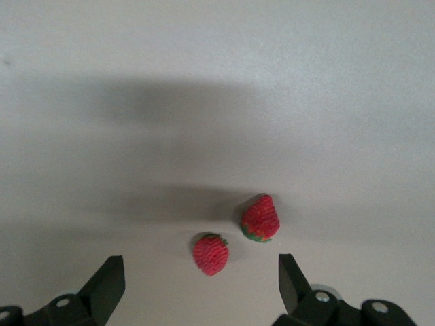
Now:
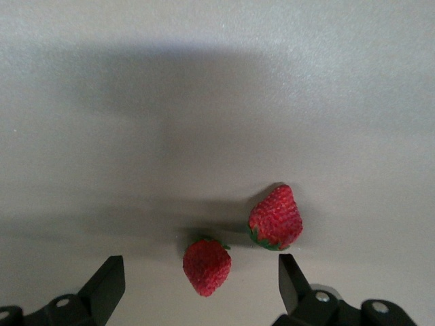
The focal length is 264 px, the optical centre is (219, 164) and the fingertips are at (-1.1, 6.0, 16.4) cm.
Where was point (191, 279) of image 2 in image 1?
[199, 264]
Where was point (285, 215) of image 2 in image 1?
[267, 215]
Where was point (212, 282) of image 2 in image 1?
[215, 265]
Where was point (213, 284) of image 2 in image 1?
[216, 266]
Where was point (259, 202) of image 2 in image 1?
[249, 207]
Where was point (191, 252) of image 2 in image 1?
[199, 245]
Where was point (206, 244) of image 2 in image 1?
[210, 238]
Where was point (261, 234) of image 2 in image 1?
[250, 229]
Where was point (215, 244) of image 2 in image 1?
[217, 239]
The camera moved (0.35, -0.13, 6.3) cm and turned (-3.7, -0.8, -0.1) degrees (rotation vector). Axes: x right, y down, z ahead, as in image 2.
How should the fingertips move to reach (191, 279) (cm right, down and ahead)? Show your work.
In image 1: (199, 264)
Lens distortion: small
Without the rotation = (199, 264) rotated by (3.7, 0.8, 0.1) degrees = (203, 245)
Disparity in y = 245 - 279 = -34 px
Pixels from centre = 245 - 164 = 81 px
Depth = (focal length * move down - pixels from centre * move ahead) / disparity = (264 * (-0.13) - 81 * 6.3) / (-34) = (-34.32 - 510.3) / (-34) = -544.62 / (-34) = 16.0 cm
Right of the camera = (x - centre x) * depth / focal length = (191 - 219) * 16.0 / 264 = -1.7 cm
Down from the camera = (y - centre y) * depth / focal length = (279 - 164) * 16.0 / 264 = 7.0 cm
From the fingertips = (right, down, depth) - fingertips = (-1.7, 7.0, 16.0) - (-1.1, 6.0, 16.4) = (-0.6, 1.0, -0.4) cm
Between the fingers? maybe
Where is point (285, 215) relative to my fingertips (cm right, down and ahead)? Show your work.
In image 1: (267, 215)
Lens distortion: small
Without the rotation = (267, 215) rotated by (3.7, 0.8, 0.1) degrees = (270, 198)
Disparity in y = 198 - 215 = -17 px
Pixels from centre = 198 - 164 = 34 px
Depth = (focal length * move down - pixels from centre * move ahead) / disparity = (264 * (-0.13) - 34 * 6.3) / (-17) = (-34.32 - 214.2) / (-17) = -248.52 / (-17) = 14.6 cm
Right of the camera = (x - centre x) * depth / focal length = (285 - 219) * 14.6 / 264 = 3.6 cm
Down from the camera = (y - centre y) * depth / focal length = (215 - 164) * 14.6 / 264 = 2.8 cm
From the fingertips = (right, down, depth) - fingertips = (3.6, 2.8, 14.6) - (-1.1, 6.0, 16.4) = (4.7, -3.2, -1.8) cm
Between the fingers? no
